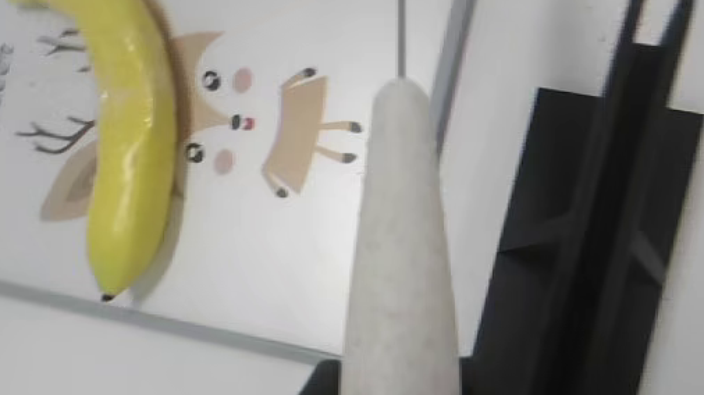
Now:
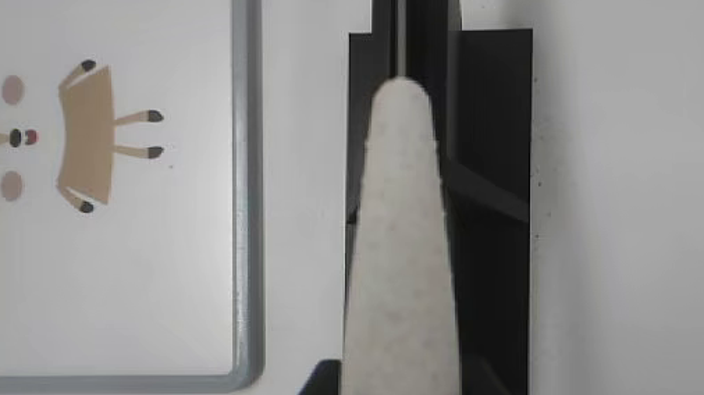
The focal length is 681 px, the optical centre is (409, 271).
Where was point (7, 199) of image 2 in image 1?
[218, 172]
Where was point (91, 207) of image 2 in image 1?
[285, 194]
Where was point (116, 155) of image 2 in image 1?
[316, 154]
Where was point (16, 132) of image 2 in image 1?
[237, 117]
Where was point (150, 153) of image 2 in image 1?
[345, 158]
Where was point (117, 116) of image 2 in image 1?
[324, 121]
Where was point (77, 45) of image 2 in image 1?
[304, 51]
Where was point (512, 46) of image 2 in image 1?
[684, 127]
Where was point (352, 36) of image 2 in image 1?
[543, 91]
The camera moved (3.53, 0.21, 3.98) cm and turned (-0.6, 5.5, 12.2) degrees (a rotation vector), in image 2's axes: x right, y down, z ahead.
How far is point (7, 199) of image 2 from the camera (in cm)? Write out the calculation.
In image 1: (218, 172)
Lens distortion: small
With the camera's turn undone = (218, 172) rotated by (0.6, -5.5, -12.2) degrees = (127, 213)
Disparity in x = 127 − 7 = 120 px
Pixels from centre = 127 − 409 = -282 px
Depth = (focal length × move right − pixels from centre × move ahead) ÷ disparity = (681 × 3.53 − (-282) × 3.98) ÷ 120 = (2403.93 − (-1122.36)) ÷ 120 = 3526.29 ÷ 120 = 29.4 cm
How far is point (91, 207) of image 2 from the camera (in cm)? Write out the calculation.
In image 1: (285, 194)
Lens distortion: small
With the camera's turn undone = (285, 194) rotated by (0.6, -5.5, -12.2) degrees = (202, 221)
Disparity in x = 202 − 91 = 111 px
Pixels from centre = 202 − 409 = -207 px
Depth = (focal length × move right − pixels from centre × move ahead) ÷ disparity = (681 × 3.53 − (-207) × 3.98) ÷ 111 = (2403.93 − (-823.86)) ÷ 111 = 3227.79 ÷ 111 = 29.1 cm
